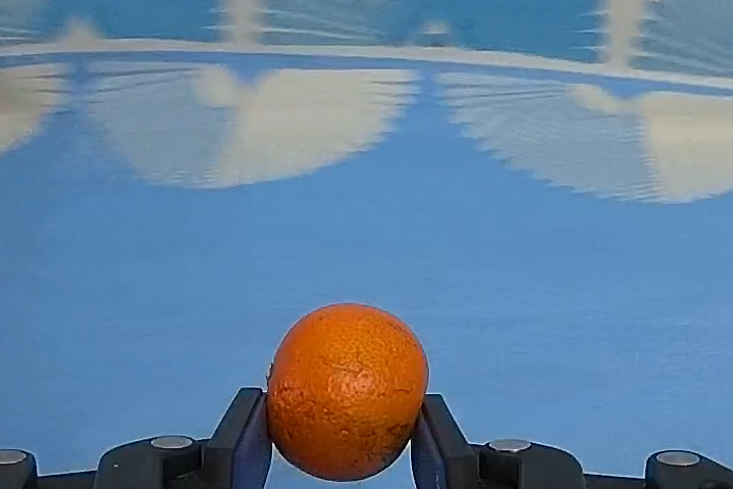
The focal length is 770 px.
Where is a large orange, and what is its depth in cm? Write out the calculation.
Pixel: (351, 369)
Edge pixels: (316, 476), (372, 308)
Apparent size = √((372 − 316)² + (476 − 308)²) = 177 px
Real size ≈ 3.3 cm
Depth = focal length × real size ÷ apparent size = 770 × 3.3 ÷ 177 = 14.4 cm
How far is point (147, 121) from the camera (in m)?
0.58
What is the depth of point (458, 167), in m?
0.49
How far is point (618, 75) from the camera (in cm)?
56.0
